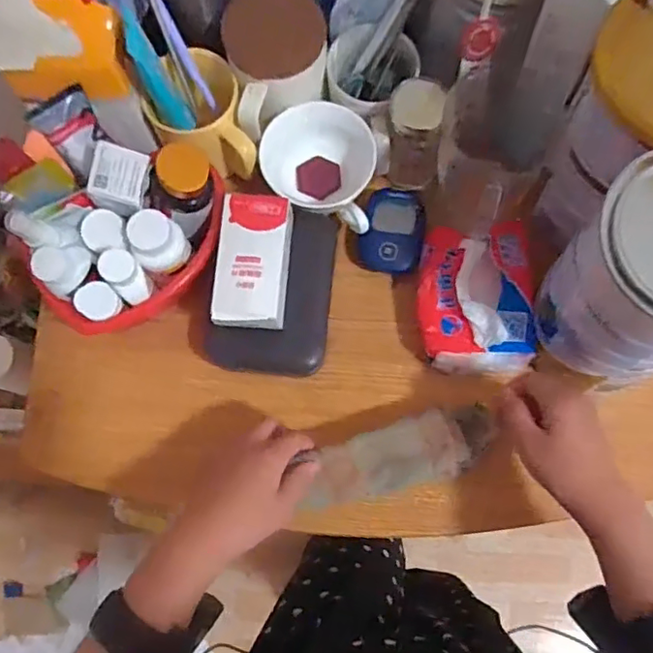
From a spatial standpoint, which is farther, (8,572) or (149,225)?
(8,572)

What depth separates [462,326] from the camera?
1.639ft

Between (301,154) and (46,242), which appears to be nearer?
(46,242)

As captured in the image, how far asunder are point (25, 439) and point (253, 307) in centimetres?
25.4

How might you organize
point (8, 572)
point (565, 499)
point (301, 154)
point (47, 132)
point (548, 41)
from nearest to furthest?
point (565, 499) < point (548, 41) < point (47, 132) < point (301, 154) < point (8, 572)

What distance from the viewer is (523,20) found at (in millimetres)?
477

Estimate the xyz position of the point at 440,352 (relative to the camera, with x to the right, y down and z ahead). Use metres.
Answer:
(0.100, 0.023, 0.497)

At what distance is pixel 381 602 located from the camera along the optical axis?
1.904 feet

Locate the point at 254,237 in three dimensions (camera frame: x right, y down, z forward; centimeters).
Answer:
(-5.8, -7.0, 48.7)

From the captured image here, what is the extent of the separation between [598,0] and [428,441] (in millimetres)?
329

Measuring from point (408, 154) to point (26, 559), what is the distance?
1247 millimetres

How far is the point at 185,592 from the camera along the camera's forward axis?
0.362 m

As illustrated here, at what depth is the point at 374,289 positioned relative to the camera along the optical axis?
550 millimetres

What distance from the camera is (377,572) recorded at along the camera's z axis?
632 mm

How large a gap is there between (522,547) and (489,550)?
76 mm

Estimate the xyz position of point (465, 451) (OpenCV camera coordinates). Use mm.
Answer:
(117, 105, 461)

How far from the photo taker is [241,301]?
47.3 centimetres

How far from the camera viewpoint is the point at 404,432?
46.9 cm

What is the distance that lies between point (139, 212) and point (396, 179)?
245 mm

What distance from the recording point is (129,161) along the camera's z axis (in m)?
0.476

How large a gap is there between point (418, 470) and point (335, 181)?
28.9cm

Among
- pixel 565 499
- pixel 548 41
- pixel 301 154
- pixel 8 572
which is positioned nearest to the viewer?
pixel 565 499

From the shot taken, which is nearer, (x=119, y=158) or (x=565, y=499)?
(x=565, y=499)
